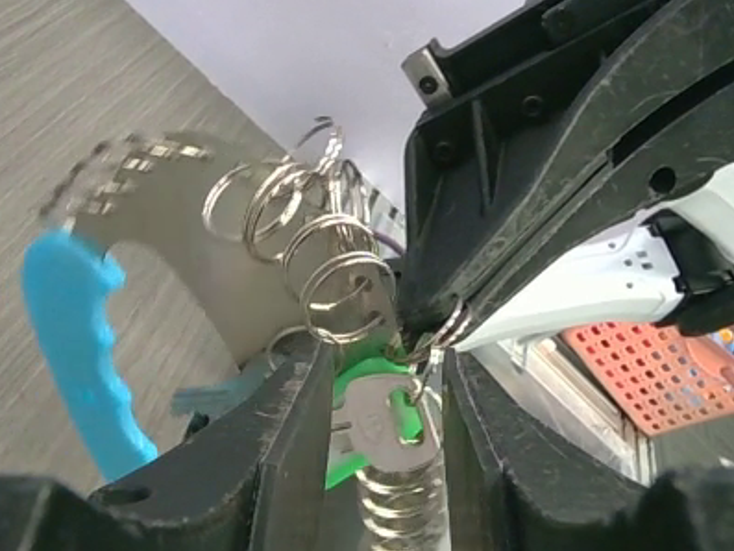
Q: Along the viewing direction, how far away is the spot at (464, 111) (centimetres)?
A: Roughly 21.7 centimetres.
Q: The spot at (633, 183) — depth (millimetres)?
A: Somewhere near 191 millimetres.
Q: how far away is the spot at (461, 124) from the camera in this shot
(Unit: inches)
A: I'd estimate 8.6 inches.
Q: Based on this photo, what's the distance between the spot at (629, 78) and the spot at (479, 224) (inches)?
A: It comes to 2.1 inches.
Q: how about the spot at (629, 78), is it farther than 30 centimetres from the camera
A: Nope
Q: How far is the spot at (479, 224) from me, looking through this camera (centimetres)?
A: 18.3 centimetres from the camera.
